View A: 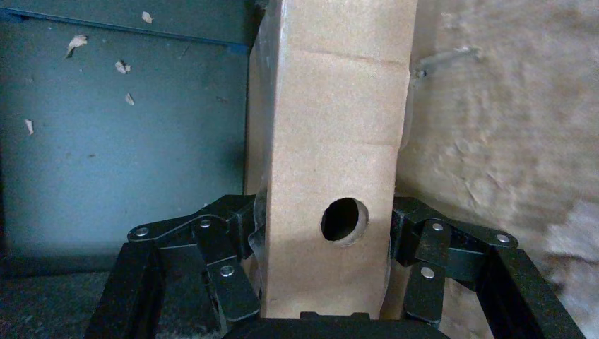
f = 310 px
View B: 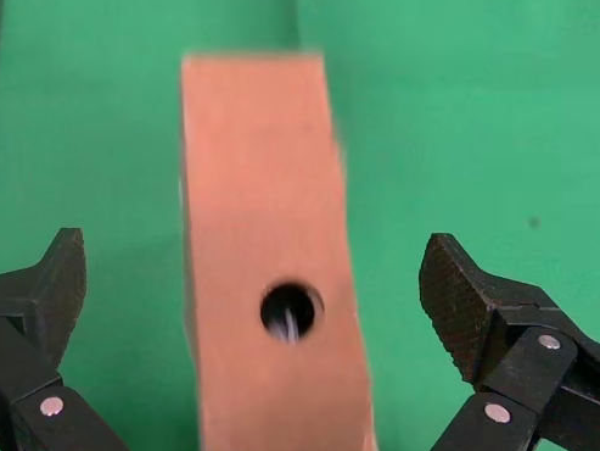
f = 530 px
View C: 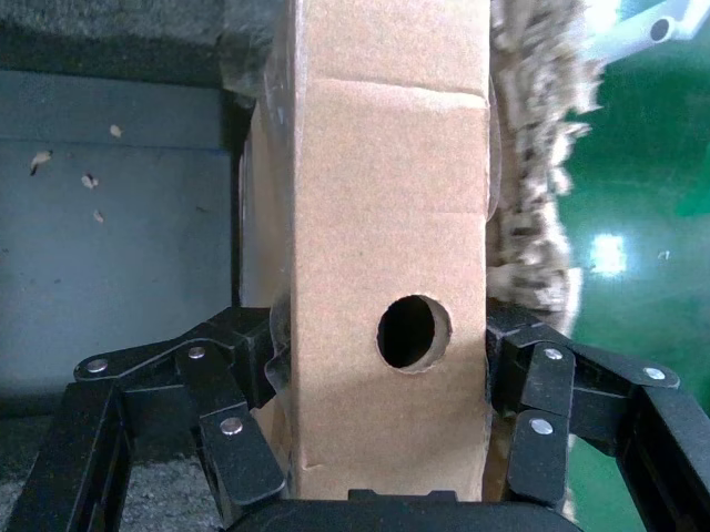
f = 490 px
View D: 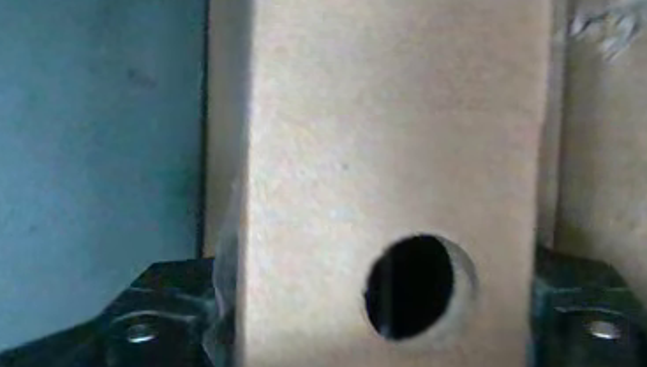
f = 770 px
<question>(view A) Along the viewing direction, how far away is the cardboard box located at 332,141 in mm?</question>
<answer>116</answer>
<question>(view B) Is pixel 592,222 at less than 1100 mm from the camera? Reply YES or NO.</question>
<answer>YES</answer>
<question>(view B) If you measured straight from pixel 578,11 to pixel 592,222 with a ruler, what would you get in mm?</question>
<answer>207</answer>
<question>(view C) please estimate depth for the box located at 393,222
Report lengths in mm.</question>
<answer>118</answer>
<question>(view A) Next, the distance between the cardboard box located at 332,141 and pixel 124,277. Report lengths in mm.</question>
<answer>79</answer>
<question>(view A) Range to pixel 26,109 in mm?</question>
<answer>214</answer>
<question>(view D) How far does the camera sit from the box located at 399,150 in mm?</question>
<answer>119</answer>
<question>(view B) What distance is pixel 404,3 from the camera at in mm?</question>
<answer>518</answer>
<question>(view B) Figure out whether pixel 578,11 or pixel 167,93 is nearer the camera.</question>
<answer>pixel 167,93</answer>
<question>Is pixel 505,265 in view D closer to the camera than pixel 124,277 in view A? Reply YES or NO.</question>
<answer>NO</answer>
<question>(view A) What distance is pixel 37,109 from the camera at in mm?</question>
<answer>216</answer>
